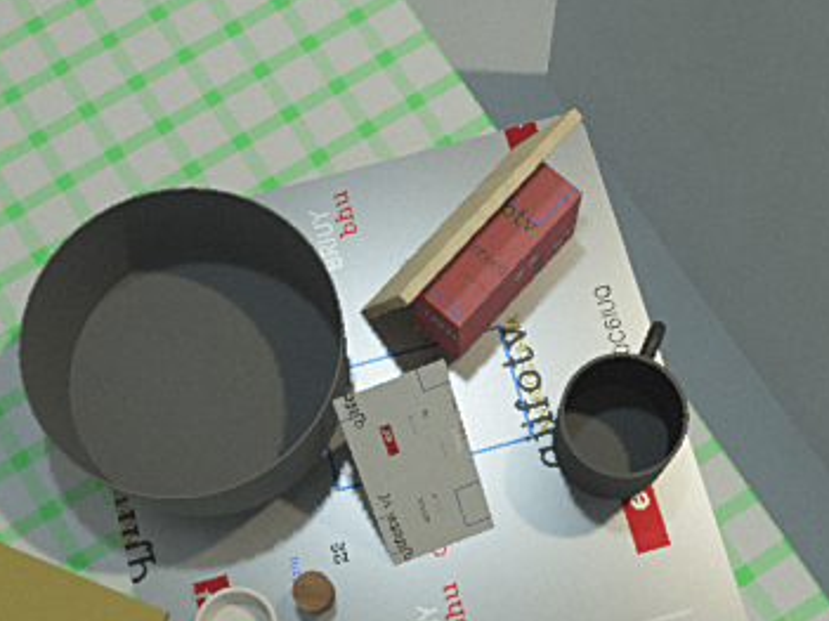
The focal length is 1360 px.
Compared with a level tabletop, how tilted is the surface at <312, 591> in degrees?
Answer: 1 deg
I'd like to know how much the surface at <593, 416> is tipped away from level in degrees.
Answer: 0 deg
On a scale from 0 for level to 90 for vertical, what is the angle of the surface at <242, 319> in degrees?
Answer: 0 deg
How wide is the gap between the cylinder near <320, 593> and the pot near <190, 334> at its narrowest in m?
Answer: 0.05 m
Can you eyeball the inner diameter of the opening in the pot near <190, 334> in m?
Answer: 0.19 m
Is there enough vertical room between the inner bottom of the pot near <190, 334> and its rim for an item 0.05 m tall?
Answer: yes
